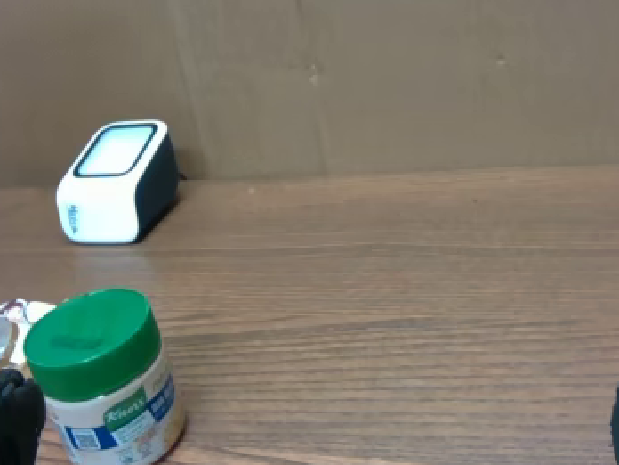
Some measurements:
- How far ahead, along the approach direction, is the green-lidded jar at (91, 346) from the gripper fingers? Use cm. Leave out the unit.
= 15.8
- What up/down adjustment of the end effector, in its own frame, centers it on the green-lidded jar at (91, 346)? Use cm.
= down by 12.1
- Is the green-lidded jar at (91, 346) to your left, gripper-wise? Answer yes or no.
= Yes.
